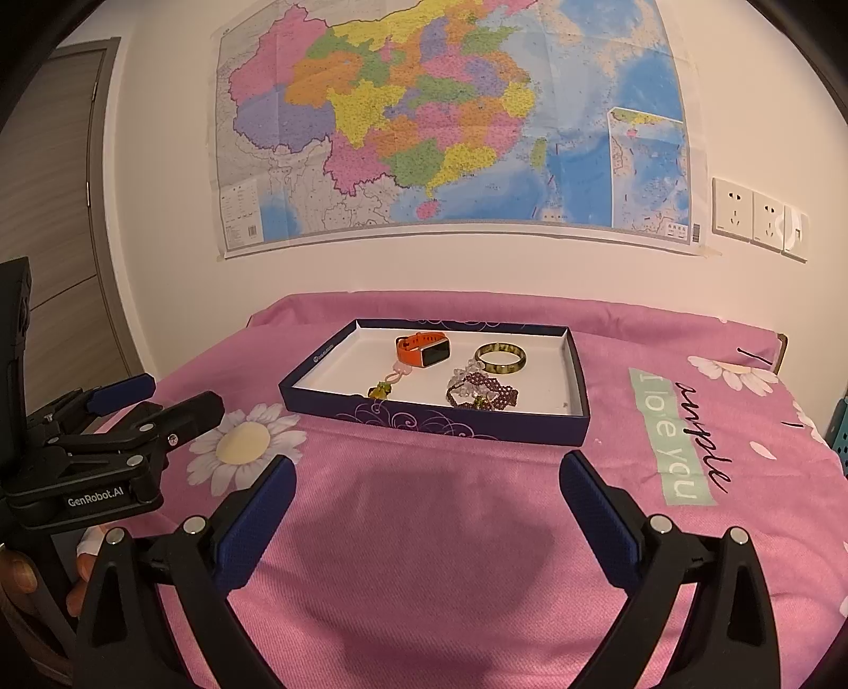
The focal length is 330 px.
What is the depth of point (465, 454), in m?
0.257
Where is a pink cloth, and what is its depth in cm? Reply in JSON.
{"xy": [419, 561], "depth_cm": 17.5}
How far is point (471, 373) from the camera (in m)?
0.322
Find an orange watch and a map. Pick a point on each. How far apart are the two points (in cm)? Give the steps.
Orange watch: at (422, 350), depth ≈ 37.2 cm
Map: at (375, 118), depth ≈ 40.3 cm
Gap in the image plane ≈ 38.5 cm
Depth gap = 40.3 - 37.2 = 3.1 cm
Distance = √(gap in the image plane² + depth gap²) = √(38.5² + 3.1²) = 38.6 cm
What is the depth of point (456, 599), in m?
0.149
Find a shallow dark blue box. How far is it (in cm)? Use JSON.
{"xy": [360, 352], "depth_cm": 43.3}
